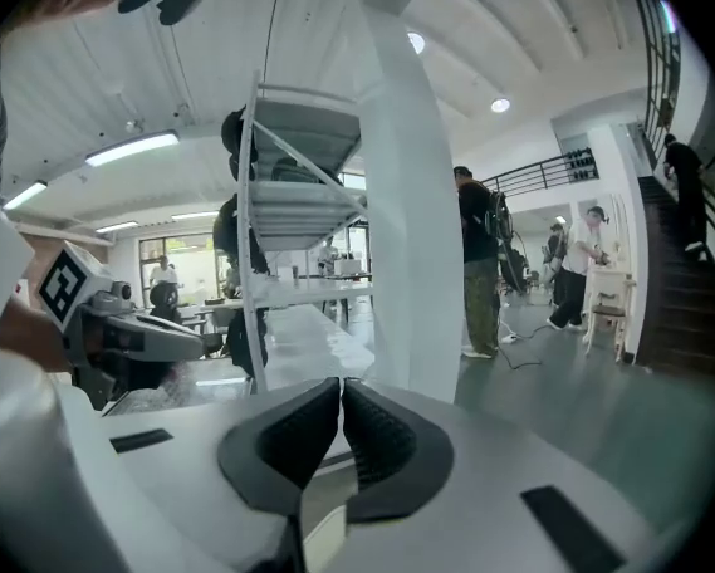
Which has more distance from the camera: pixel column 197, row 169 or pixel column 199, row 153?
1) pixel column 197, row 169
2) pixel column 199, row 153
1
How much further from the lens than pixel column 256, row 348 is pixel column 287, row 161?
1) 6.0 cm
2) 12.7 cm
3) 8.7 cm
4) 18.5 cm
4
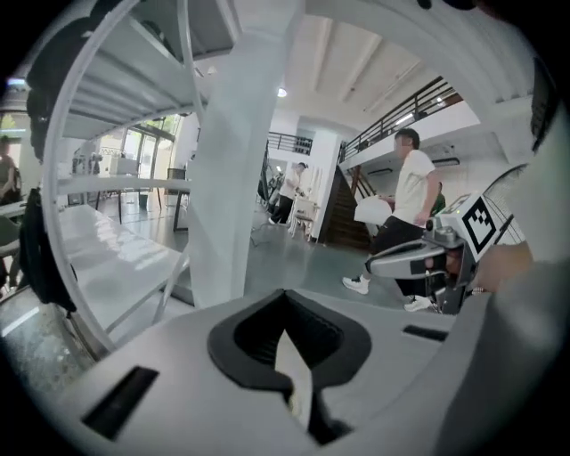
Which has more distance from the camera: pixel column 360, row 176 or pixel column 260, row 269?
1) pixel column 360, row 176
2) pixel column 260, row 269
1
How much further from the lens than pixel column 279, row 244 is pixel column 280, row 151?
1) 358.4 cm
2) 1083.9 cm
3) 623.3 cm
1
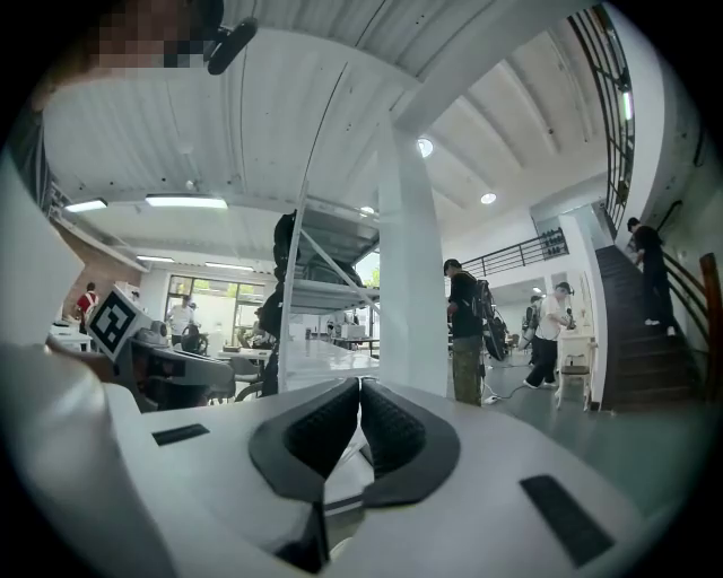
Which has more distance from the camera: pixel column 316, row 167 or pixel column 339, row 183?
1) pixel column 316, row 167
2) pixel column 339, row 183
2
